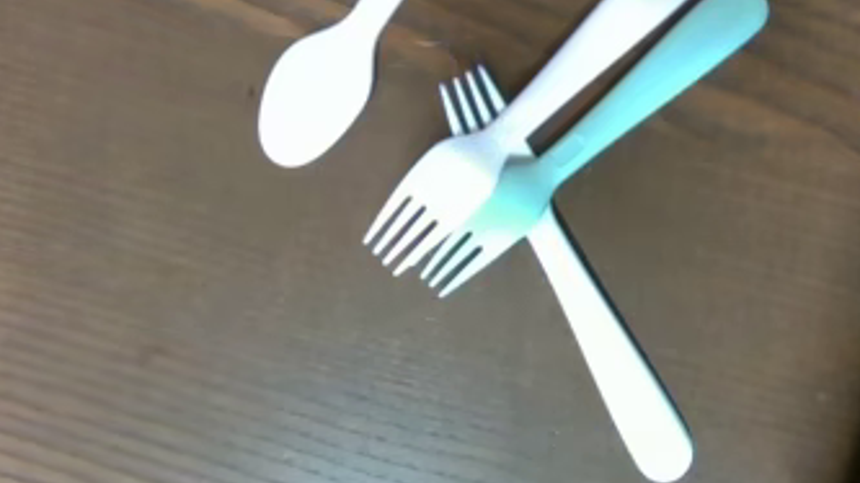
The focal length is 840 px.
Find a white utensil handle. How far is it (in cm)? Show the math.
Location: (639, 401)
Endpoints: (545, 215), (676, 478)
Span in the image = sqrt((676 - 545)^2 + (478 - 215)^2) = 294 px
Physical span ≈ 10.7 cm
Distance = focal length * physical span / span in the image = 840 * 10.7 / 294 = 30.6 cm
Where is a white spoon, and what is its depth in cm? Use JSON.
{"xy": [316, 91], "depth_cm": 29.5}
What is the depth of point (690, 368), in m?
0.307
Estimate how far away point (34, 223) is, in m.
0.293
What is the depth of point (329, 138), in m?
0.296
